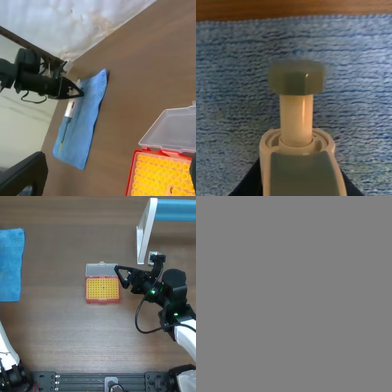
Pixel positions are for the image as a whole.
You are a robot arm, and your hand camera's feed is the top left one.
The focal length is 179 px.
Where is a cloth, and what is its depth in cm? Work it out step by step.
Position in the image: (83, 128)
Opposite edges: (67, 163), (92, 76)
Apparent span = √((92 − 67)² + (163 − 76)²) = 91 px
Physical span ≈ 30.3 cm
Distance = focal length × physical span ÷ apparent span = 179 × 30.3 ÷ 91 = 59.6 cm
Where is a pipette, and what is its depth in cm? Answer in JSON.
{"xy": [70, 109], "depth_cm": 62.0}
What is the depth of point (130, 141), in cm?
36.1
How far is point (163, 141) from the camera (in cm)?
26.9
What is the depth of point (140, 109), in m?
0.375
